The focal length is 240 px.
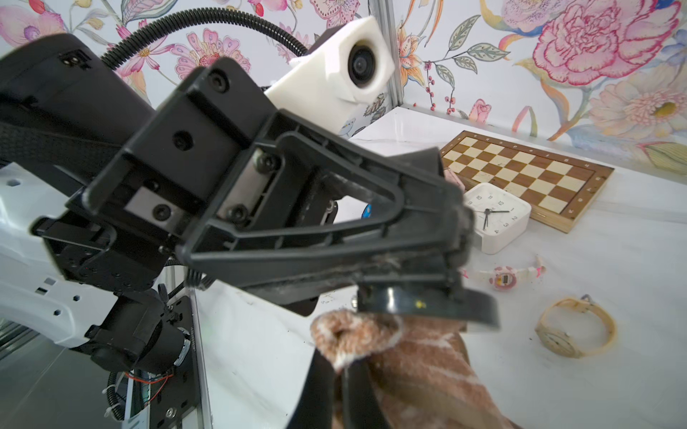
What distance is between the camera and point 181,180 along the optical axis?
0.268 ft

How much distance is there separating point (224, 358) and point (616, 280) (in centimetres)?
53.9

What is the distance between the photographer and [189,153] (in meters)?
0.083

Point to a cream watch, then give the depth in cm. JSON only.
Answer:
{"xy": [575, 326], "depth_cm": 27.3}

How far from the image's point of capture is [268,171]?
0.285 feet

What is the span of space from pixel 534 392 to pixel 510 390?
0.021 metres

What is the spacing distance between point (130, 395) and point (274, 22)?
0.715m

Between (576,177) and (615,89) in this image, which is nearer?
(576,177)

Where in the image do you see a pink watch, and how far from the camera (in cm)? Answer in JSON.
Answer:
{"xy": [501, 276], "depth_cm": 31.3}

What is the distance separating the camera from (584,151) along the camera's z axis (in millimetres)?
455

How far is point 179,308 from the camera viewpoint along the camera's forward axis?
1.513 ft

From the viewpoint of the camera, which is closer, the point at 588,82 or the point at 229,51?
the point at 588,82

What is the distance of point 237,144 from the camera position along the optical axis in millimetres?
93

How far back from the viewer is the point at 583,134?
451mm

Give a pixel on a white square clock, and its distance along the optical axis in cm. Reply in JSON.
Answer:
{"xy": [496, 215], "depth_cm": 36.0}

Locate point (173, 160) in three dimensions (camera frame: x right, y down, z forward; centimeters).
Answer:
(-5.4, -1.4, 8.0)

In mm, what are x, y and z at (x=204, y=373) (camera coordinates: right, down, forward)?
(-201, 241, 369)

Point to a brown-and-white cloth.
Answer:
(408,356)

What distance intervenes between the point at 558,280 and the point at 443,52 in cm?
53.6

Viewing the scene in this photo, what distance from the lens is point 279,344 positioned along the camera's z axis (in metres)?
0.365

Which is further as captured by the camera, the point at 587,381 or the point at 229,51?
the point at 229,51
